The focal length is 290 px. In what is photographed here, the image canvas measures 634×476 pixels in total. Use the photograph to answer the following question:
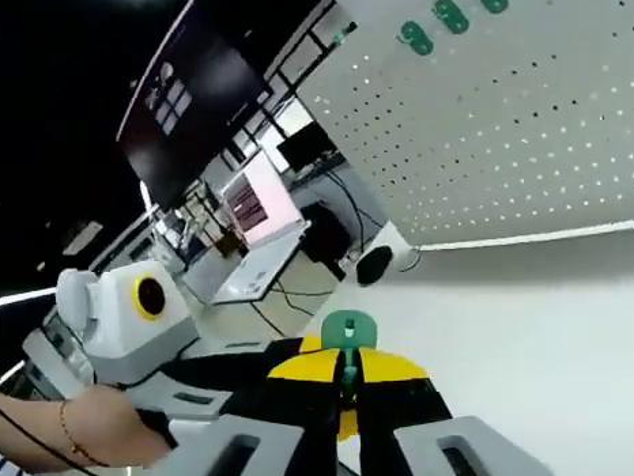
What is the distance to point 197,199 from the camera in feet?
13.212

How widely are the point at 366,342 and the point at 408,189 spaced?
36.2 centimetres

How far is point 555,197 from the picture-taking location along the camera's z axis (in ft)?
0.866

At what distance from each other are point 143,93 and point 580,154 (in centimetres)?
98.9

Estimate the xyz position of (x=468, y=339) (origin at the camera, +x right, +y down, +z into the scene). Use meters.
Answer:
(0.180, 0.128, 0.300)

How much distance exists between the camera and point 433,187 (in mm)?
399

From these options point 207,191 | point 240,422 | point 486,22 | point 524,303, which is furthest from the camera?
point 207,191

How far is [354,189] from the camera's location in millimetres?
2485

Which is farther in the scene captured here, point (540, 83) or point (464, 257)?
point (464, 257)

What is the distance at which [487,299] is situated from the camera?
1.062 feet

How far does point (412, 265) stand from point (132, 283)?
1.511 ft

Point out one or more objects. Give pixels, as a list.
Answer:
- hook [348,351]

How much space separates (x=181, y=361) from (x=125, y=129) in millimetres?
946

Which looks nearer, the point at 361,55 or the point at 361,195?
the point at 361,55

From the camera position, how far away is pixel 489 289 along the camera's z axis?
1.100ft

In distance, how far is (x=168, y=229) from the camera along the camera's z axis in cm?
522.4

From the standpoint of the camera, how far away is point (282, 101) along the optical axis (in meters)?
4.679

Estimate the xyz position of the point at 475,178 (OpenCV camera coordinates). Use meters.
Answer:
(0.211, -0.077, 0.337)
